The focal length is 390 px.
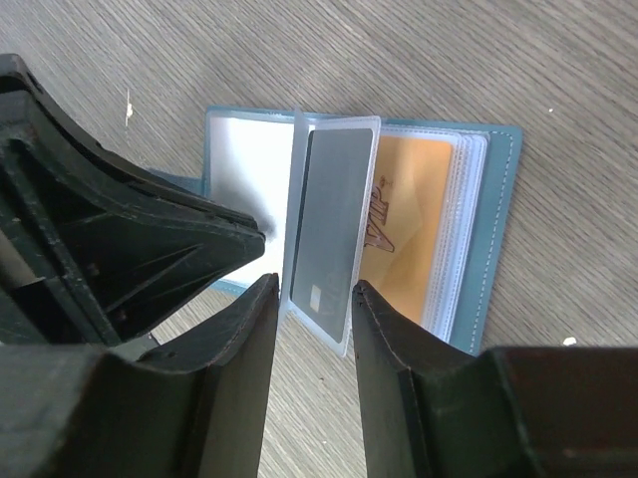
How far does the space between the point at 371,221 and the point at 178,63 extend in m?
0.153

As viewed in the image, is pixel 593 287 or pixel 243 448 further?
pixel 593 287

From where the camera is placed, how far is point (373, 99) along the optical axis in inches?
7.28

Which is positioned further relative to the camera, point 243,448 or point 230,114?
point 230,114

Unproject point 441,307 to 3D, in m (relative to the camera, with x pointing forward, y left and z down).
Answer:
(0.174, -0.054, 0.031)

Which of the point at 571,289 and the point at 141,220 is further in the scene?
the point at 571,289

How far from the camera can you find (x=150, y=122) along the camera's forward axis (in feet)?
0.806

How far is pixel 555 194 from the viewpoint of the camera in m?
0.157

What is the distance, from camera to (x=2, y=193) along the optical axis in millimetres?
101

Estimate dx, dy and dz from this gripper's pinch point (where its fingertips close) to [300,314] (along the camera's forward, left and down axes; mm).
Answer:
(43, 7, 19)

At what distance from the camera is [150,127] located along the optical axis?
0.807 ft

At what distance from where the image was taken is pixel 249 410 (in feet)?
0.298

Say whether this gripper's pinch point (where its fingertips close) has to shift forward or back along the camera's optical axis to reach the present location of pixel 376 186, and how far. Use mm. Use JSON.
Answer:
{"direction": "forward", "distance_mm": 32}

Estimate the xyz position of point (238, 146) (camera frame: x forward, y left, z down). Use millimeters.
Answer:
(213, 45, -50)

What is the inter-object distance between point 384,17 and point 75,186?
0.489 ft

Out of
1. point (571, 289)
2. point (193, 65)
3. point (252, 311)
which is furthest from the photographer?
point (193, 65)

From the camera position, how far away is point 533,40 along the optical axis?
15.5 cm

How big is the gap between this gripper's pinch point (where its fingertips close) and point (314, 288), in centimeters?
3.3

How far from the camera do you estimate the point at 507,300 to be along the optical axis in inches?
6.65

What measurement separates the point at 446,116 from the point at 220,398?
0.152 m

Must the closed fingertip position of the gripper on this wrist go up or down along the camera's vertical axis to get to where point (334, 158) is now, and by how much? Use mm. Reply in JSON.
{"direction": "up", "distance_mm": 52}

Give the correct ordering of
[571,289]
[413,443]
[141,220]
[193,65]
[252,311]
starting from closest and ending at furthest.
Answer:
[413,443] → [252,311] → [141,220] → [571,289] → [193,65]

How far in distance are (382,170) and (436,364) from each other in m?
0.123

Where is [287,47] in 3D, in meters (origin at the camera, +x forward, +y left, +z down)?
(0.201, 0.017, -0.099)

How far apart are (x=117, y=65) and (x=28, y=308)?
18.9cm

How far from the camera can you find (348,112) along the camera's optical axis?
0.191m

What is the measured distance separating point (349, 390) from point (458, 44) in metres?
0.175
